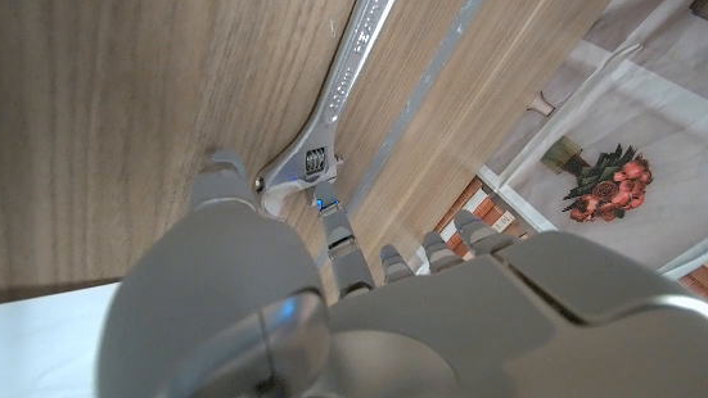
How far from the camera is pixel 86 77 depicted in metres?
0.104

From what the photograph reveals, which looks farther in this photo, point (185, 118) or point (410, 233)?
point (410, 233)

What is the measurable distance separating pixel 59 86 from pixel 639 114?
505 millimetres

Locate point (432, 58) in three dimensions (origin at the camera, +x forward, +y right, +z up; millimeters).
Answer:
(217, 59, 97)

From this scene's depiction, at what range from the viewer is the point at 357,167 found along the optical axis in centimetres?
24.4

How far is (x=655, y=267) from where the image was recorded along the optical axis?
1.101 feet

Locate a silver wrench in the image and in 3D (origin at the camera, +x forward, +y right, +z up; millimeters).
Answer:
(348, 77), at (169, -3, 65)

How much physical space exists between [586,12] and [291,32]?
0.379m

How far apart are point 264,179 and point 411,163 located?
16.9 cm

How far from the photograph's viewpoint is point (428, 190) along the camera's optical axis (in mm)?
376

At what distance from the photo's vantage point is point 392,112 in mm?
227

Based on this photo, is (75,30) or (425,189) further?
(425,189)

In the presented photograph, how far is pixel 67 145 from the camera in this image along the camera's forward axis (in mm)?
112

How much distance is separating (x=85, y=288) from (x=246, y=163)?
0.106 meters

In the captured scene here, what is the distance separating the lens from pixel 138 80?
114mm

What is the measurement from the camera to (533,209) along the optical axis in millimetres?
413

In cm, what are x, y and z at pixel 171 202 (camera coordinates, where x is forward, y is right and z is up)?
(15.5, -9.9, -0.2)
